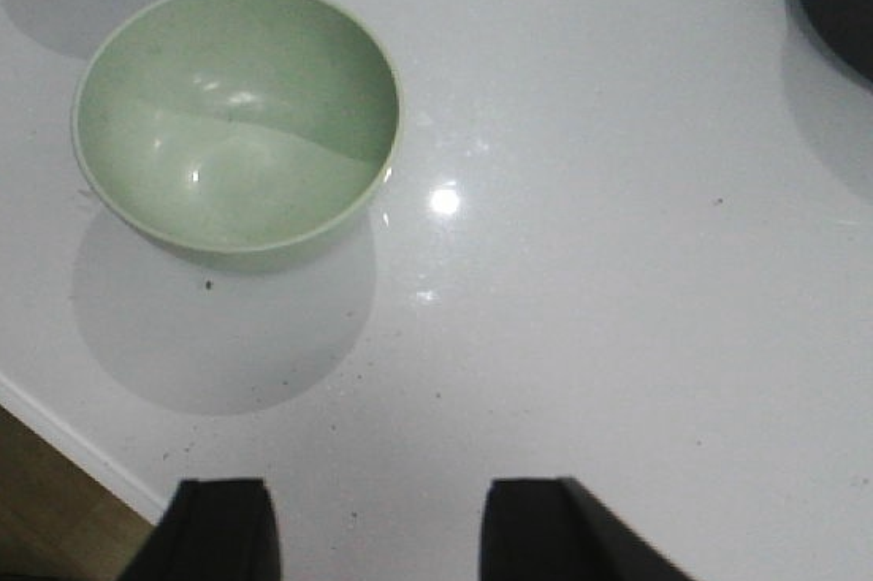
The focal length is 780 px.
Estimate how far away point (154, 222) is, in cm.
34.0
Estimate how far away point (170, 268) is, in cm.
35.2
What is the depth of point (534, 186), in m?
0.377
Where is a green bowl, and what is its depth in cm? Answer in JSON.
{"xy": [236, 108], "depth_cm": 36.9}
